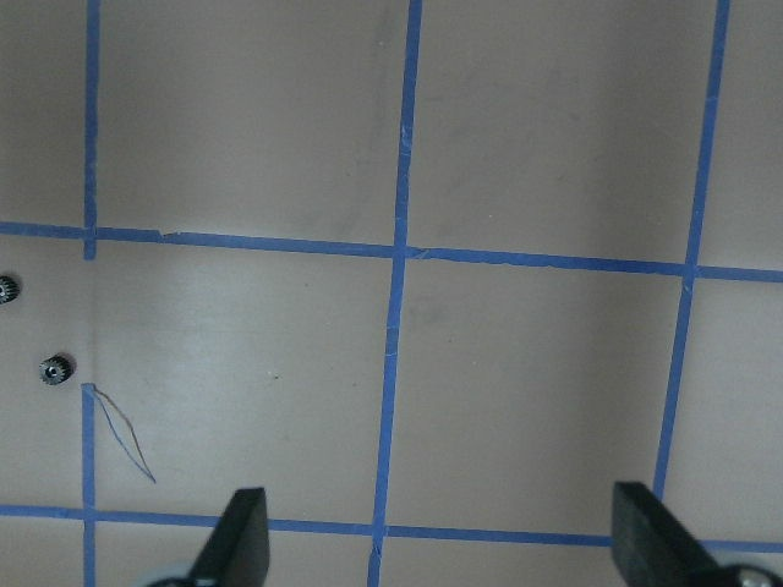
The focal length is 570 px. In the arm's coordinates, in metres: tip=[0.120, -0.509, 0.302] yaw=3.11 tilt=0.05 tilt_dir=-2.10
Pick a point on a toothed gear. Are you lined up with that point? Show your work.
Toothed gear: pixel (55, 369)
Spot straight below the gripper: (401, 338)
Error right in the picture ≈ -0.282 m
Error up in the picture ≈ -0.019 m
Picture right, in the arm's axes = (cos(yaw), sin(yaw)) = (cos(3.11), sin(3.11)) = (-1.000, 0.032)
Picture up, in the arm's axes = (-sin(yaw), cos(yaw)) = (-0.032, -1.000)
Move = error right × picture right + error up × picture up = -0.282 × (-1.000, 0.032) + (-0.019) × (-0.032, -1.000) = (0.283, 0.010) m
New position = tip + move = (0.120, -0.509) + (0.283, 0.010) = (0.403, -0.499) m
Length of the move = √(0.283² + 0.010²) = 0.283 m
Lined up (within 0.02 m)? 0.283 ≥ 0.02, so no
